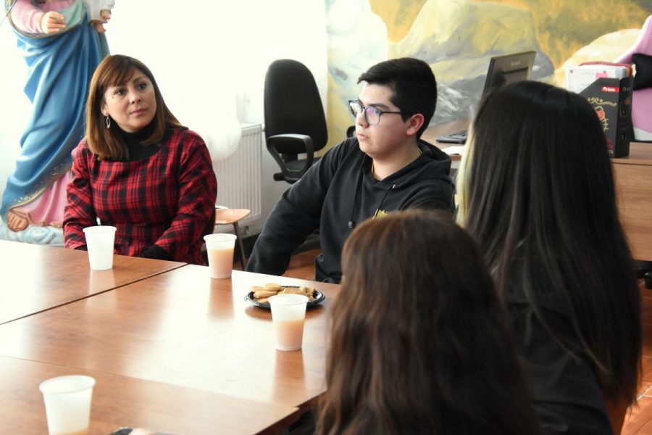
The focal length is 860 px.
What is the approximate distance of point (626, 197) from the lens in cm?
345

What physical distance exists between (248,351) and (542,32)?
3.72m

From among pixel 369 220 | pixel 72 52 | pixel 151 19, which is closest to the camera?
pixel 369 220

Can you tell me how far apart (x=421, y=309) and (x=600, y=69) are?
2.71m

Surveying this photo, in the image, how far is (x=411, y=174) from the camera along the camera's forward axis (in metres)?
2.39

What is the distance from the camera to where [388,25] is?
5258mm

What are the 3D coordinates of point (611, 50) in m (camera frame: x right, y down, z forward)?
(1.56, -0.91, 4.68)

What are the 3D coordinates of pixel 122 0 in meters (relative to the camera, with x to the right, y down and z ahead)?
(-1.00, -1.07, 4.24)

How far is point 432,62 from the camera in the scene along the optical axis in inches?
203

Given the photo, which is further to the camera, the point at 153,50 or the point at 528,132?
the point at 153,50

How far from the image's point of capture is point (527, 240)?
126cm

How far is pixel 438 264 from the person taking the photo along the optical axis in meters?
0.94

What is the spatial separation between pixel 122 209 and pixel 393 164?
0.92m

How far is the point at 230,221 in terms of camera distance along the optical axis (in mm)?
3693

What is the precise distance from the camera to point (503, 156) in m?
1.28

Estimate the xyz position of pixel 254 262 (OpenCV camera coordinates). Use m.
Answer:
(-0.21, 0.13, 2.56)

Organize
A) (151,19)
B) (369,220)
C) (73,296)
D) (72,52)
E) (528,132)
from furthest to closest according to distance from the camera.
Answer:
(151,19), (72,52), (73,296), (528,132), (369,220)

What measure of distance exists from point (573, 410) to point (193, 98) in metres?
3.56

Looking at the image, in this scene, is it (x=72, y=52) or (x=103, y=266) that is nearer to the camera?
(x=103, y=266)

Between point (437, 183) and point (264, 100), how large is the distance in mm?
2587

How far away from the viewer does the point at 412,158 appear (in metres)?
2.46

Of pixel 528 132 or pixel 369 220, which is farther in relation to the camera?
pixel 528 132

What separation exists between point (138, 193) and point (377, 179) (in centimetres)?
82
